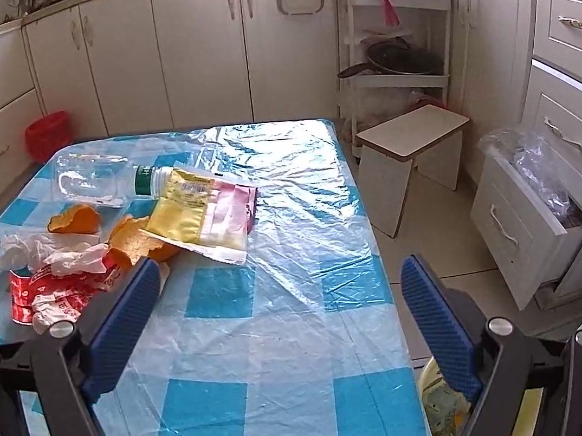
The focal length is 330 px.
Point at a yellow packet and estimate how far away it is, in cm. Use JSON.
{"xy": [179, 213], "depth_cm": 31.8}
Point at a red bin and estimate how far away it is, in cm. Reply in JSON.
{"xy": [50, 132], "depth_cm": 124.2}
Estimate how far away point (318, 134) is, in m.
0.491
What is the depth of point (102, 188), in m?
0.351
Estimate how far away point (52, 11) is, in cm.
113.5
